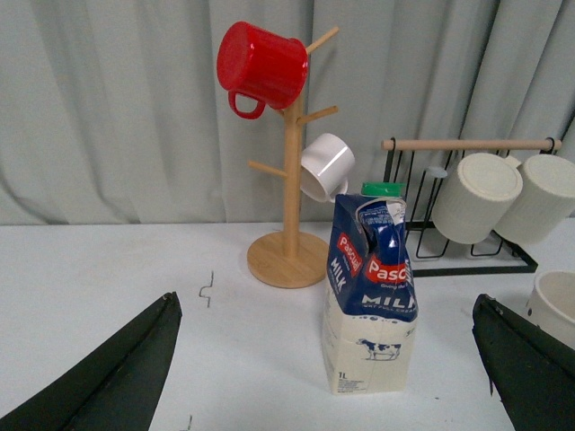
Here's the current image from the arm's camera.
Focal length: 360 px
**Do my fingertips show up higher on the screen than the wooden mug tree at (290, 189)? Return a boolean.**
False.

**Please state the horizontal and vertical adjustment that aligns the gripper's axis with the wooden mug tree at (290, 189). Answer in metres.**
Left by 0.004 m / down by 0.122 m.

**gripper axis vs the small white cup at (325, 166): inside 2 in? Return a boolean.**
False

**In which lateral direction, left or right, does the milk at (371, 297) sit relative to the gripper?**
Right.

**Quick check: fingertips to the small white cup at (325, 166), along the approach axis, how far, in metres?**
0.348 m.

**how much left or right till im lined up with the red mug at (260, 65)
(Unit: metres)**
Left by 0.033 m.

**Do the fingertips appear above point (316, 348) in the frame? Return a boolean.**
True.

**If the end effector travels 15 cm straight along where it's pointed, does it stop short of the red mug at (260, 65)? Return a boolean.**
True

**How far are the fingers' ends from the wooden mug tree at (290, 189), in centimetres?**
35.5 cm.

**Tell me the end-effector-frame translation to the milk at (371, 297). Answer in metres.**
Right by 0.055 m / down by 0.116 m / forward by 0.128 m.

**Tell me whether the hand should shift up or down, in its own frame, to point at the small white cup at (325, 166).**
Down.

